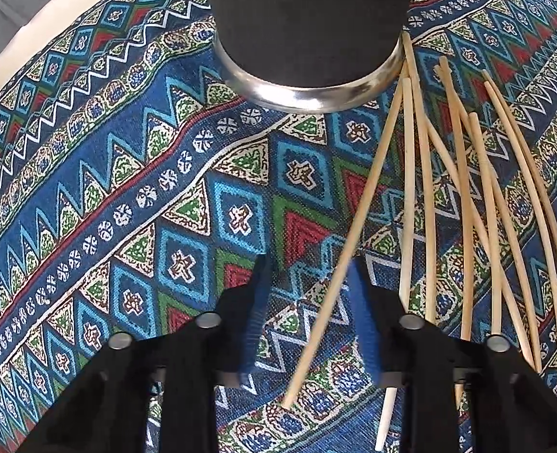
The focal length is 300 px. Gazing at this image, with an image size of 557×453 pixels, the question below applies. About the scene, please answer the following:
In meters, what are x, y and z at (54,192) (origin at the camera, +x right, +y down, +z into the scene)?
(-0.146, -0.016, 0.151)

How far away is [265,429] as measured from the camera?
4.71 inches

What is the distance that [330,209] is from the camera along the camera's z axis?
136 mm

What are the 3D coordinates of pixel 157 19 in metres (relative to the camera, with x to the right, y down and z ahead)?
(-0.093, -0.145, 0.164)

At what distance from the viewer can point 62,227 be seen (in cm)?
14.7

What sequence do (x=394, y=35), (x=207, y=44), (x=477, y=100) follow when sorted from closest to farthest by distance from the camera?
(x=394, y=35) → (x=477, y=100) → (x=207, y=44)

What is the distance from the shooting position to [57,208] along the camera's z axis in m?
0.149

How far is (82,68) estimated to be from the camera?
168 mm

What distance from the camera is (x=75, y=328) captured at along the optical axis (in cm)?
13.6

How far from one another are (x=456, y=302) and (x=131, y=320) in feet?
0.530

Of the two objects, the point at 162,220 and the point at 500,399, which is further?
the point at 162,220

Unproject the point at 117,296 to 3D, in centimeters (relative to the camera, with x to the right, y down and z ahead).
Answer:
(-8.5, 3.8, 13.7)

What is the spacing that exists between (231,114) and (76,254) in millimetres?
120

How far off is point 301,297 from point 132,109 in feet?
0.473

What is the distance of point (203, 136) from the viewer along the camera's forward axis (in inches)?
5.70

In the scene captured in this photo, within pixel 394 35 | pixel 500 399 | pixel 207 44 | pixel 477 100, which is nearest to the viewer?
pixel 500 399

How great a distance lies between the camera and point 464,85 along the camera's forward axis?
0.459ft

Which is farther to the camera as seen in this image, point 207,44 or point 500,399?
point 207,44

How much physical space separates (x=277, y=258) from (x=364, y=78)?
10.1 cm

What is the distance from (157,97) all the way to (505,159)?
20.8 centimetres

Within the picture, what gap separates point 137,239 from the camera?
0.141 metres

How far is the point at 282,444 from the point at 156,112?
0.189 metres

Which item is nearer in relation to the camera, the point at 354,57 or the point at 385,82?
the point at 354,57
